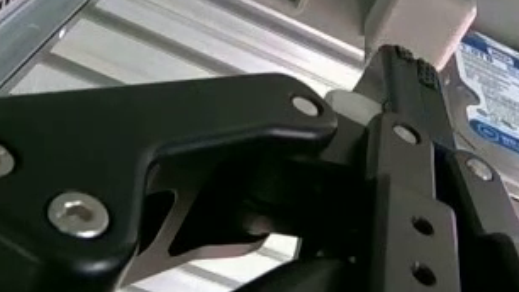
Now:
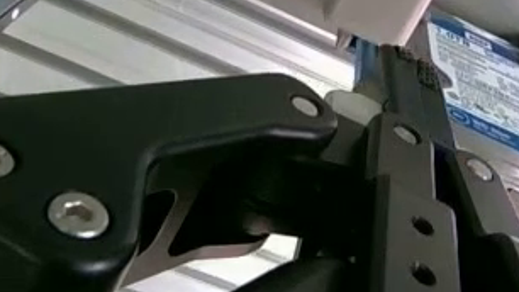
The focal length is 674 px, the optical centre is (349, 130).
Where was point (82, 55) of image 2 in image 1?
[114, 68]
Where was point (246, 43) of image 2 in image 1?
[274, 57]
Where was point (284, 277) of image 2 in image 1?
on the gripper
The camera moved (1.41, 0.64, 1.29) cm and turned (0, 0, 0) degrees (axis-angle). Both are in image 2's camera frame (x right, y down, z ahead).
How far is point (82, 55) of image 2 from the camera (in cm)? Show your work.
Match in image 1: (114, 68)
Lens distortion: small
Corrected for the turn = (114, 68) rotated by (0, 0, 0) degrees = (114, 68)
Disparity in x = 114 - 82 = 32 px
Pixels from centre = 114 - 349 = -235 px
Depth = (focal length * move right - pixels from centre * move ahead) / disparity = (674 * 1.41 - (-235) * 1.29) / 32 = (950.34 - (-303.15)) / 32 = 1253.49 / 32 = 39.2 cm
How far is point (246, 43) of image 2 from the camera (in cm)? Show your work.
Match in image 1: (274, 57)
Lens distortion: small
Corrected for the turn = (274, 57) rotated by (0, 0, 0) degrees = (274, 57)
Disparity in x = 274 - 246 = 28 px
Pixels from centre = 274 - 349 = -75 px
Depth = (focal length * move right - pixels from centre * move ahead) / disparity = (674 * 1.41 - (-75) * 1.29) / 28 = (950.34 - (-96.75)) / 28 = 1047.09 / 28 = 37.4 cm
